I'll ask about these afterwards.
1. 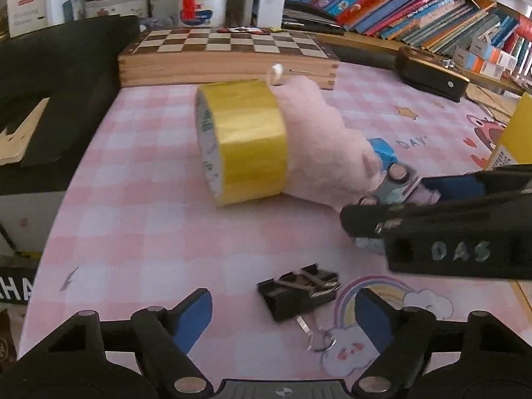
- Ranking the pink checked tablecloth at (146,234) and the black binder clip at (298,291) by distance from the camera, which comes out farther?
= pink checked tablecloth
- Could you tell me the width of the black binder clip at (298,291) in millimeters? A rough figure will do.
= 26
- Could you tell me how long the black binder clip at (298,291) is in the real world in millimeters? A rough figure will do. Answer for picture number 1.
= 45
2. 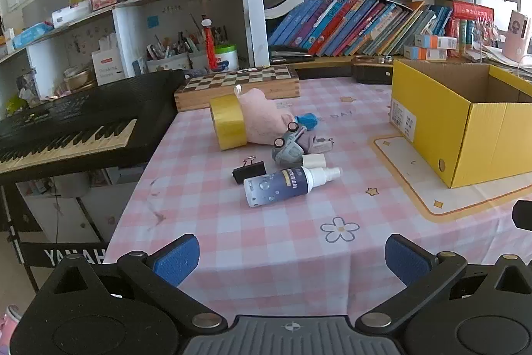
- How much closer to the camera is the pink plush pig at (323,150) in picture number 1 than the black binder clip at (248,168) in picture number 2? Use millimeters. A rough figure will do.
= 179
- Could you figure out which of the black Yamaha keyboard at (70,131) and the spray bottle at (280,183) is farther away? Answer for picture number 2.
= black Yamaha keyboard
